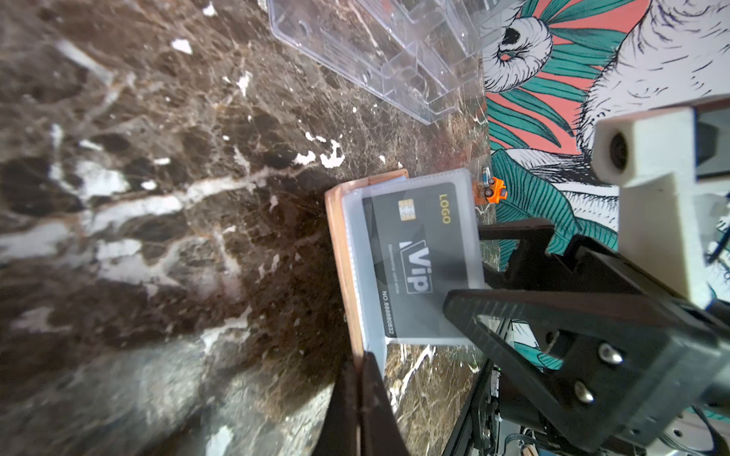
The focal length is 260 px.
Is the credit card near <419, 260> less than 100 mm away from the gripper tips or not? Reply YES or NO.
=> YES.
